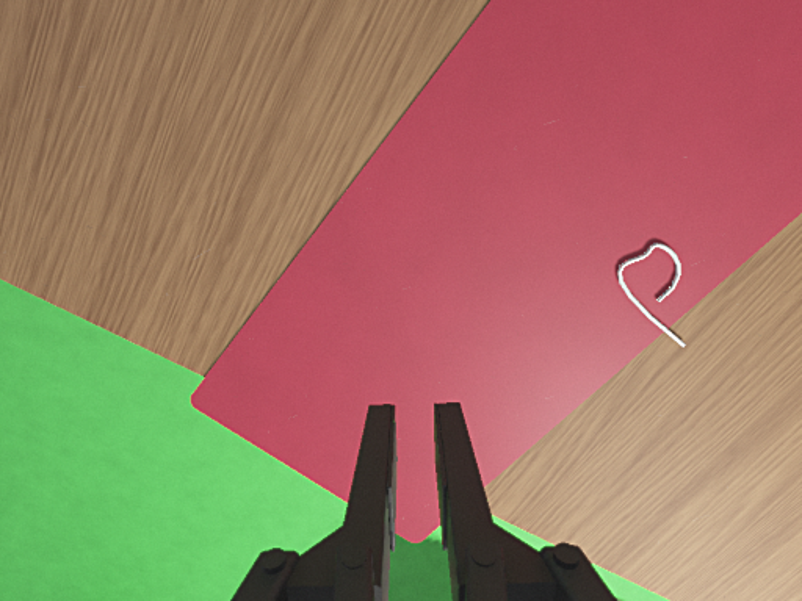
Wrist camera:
**Is the fingertip distance to pixel 381,113 shorter than 10 centimetres?
(A) No (B) Yes**
A

**Compute the x-y correction (gripper frame, no approach) needed to point the gripper at pixel 376,140.
(A) left by 2.4 centimetres, then down by 8.3 centimetres (B) right by 2.4 centimetres, then down by 8.3 centimetres (C) right by 2.4 centimetres, then up by 8.3 centimetres (D) left by 2.4 centimetres, then up by 8.3 centimetres**
D

**How long is a straight line from the fingertips to pixel 658,183?
(A) 58.4 centimetres (B) 29.2 centimetres (C) 116.7 centimetres**
B

**Estimate the camera's range to pixel 376,140.
(A) 32.6 centimetres (B) 19.0 centimetres**
A

